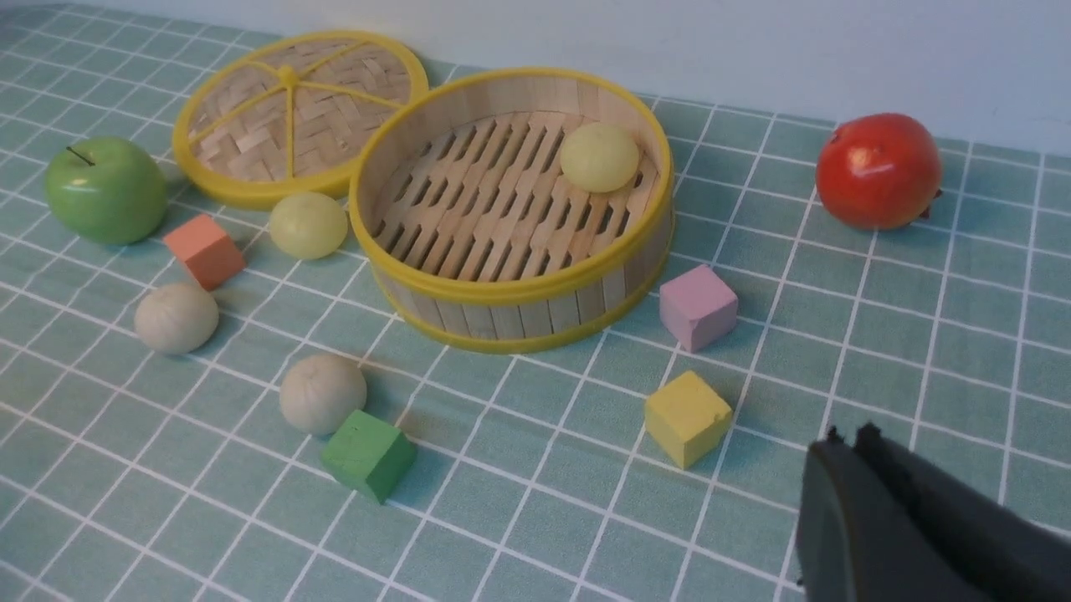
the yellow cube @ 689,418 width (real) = 5 cm
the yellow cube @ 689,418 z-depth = 42 cm
